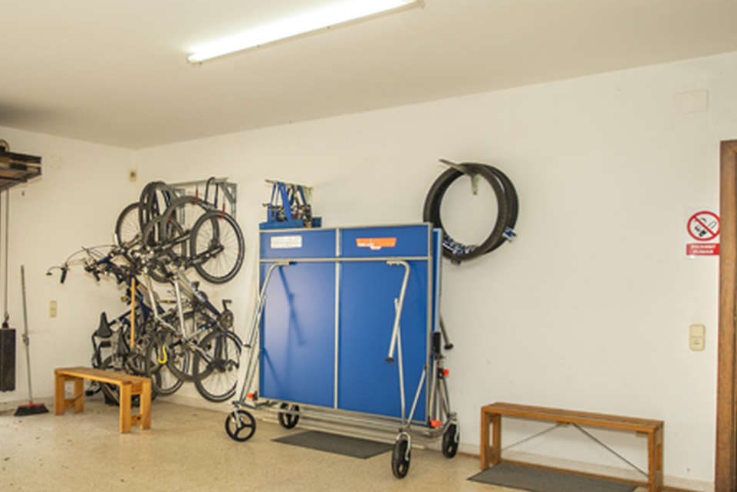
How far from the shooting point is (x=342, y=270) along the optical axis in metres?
5.61

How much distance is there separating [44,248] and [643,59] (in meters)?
5.63

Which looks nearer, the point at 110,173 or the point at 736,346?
the point at 736,346

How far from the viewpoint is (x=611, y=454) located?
5014mm

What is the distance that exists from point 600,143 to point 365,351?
227 cm

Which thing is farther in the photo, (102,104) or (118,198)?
(118,198)

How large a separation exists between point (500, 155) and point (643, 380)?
1916 millimetres

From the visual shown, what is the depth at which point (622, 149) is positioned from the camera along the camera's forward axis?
16.8 feet

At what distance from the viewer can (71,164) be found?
703 centimetres

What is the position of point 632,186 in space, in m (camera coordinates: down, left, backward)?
(-0.39, -1.75, -5.06)

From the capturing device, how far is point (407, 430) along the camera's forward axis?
195 inches

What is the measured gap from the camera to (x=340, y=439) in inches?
228

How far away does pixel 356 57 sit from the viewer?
183 inches

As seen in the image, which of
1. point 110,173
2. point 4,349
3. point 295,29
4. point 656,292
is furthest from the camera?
point 110,173

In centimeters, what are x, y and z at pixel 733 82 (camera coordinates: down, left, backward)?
(-101, -224, -482)

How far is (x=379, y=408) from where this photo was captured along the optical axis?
533 cm

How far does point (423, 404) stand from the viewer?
5.17m

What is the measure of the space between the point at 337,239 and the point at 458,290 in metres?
1.06

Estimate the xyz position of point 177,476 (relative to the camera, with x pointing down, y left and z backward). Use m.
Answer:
(1.58, 1.32, -4.39)

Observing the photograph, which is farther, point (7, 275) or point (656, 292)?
point (7, 275)

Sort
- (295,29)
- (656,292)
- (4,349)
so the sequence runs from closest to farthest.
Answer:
(295,29)
(656,292)
(4,349)

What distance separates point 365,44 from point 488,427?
285cm

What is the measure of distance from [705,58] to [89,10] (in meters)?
3.90
